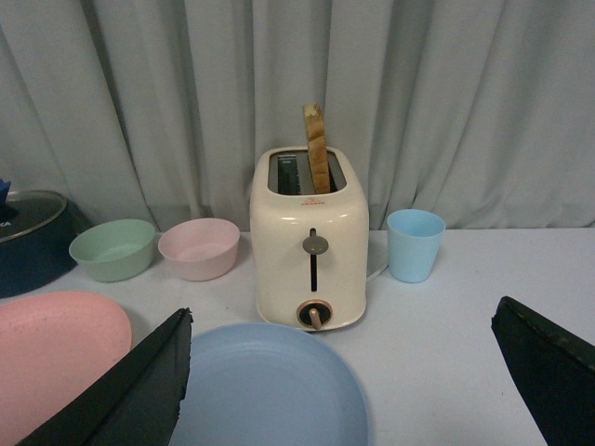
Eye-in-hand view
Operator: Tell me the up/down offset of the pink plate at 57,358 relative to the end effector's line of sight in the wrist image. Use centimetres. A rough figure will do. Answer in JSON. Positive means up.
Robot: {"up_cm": -26}
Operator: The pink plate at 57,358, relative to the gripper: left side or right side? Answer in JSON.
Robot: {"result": "left"}
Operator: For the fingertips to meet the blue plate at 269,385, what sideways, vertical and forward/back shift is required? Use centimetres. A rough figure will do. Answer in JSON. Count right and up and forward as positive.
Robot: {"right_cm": -4, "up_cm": -25, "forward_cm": 17}
